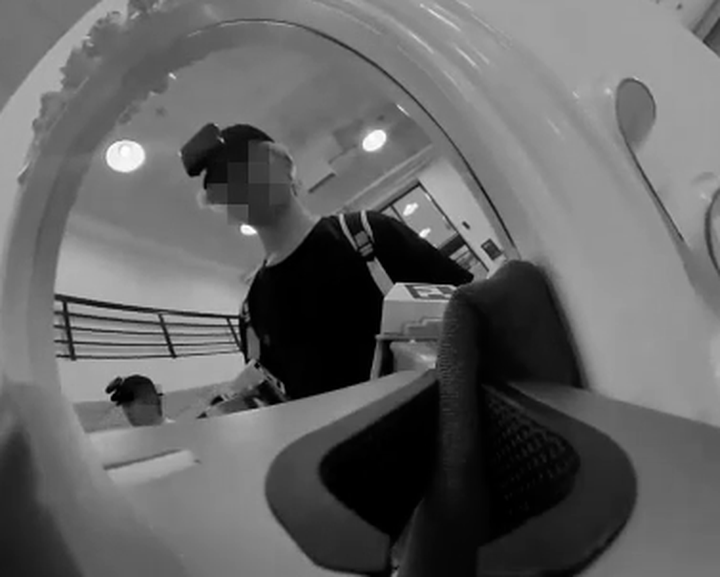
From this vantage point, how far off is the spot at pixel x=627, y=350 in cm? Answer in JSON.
{"result_cm": 7.4}
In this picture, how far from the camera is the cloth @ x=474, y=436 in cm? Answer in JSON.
{"result_cm": 8.9}
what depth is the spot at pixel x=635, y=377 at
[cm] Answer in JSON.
{"result_cm": 7.2}
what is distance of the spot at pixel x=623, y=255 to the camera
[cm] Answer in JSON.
{"result_cm": 7.3}
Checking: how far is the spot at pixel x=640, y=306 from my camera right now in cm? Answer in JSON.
{"result_cm": 7.1}
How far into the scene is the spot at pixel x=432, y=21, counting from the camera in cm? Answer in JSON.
{"result_cm": 10.0}
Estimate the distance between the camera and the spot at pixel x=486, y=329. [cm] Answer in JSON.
{"result_cm": 10.1}
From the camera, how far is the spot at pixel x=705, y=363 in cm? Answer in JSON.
{"result_cm": 5.8}
